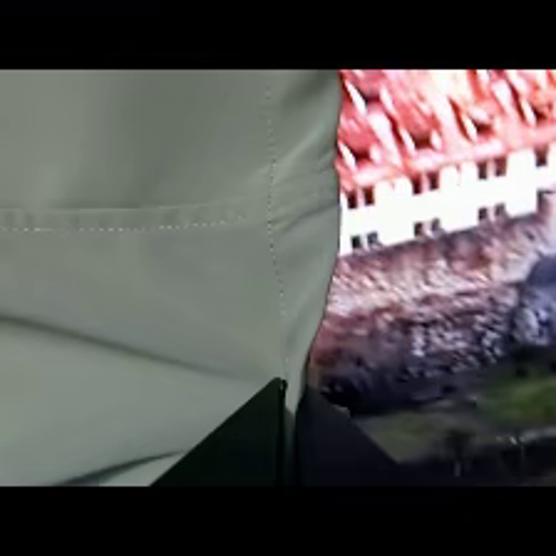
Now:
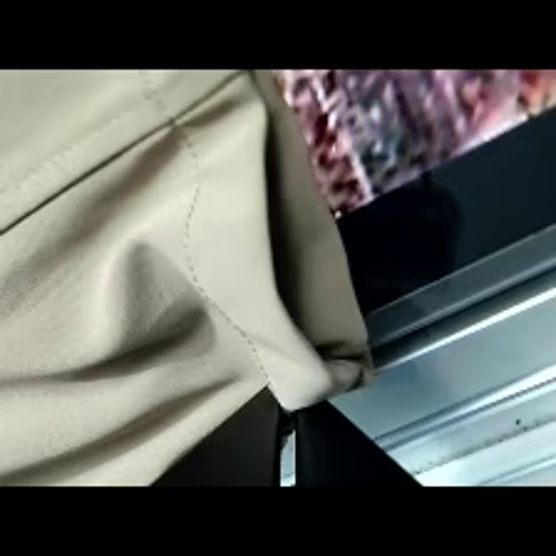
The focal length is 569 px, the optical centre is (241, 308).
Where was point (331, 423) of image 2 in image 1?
on the gripper
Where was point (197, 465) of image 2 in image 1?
on the gripper
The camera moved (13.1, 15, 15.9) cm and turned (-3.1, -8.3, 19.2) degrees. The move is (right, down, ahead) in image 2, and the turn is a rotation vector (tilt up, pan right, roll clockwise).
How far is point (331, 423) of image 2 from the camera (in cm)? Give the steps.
Match in image 1: it moves with the camera, so can't triangulate
Depth by eye ≈ 13.1 cm
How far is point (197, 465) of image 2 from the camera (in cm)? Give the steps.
Match in image 1: it moves with the camera, so can't triangulate
Depth by eye ≈ 11.0 cm
